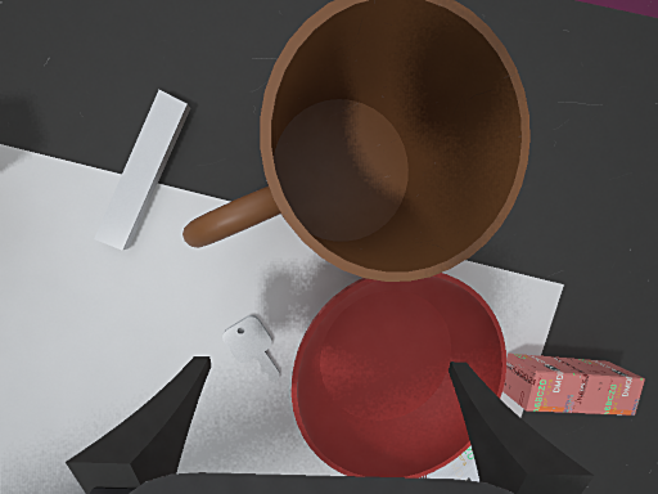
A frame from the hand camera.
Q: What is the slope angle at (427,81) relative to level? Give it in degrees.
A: 90°
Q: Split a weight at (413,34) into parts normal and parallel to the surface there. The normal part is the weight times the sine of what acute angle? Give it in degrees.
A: 0°
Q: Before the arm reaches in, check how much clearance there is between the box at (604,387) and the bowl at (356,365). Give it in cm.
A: 2.9 centimetres
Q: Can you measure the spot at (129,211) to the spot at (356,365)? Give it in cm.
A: 15.1 centimetres
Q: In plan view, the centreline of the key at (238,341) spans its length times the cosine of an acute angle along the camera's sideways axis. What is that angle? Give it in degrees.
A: 60°
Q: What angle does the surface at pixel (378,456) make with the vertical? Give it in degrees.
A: 28°
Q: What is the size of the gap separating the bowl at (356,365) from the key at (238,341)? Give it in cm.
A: 1.7 centimetres
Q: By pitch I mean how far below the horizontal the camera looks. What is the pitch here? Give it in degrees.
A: 77°
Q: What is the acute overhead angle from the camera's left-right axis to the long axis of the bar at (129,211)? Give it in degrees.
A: 64°
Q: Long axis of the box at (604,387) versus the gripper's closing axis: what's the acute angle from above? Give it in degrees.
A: 8°
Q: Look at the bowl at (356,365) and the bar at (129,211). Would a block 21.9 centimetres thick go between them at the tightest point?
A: no
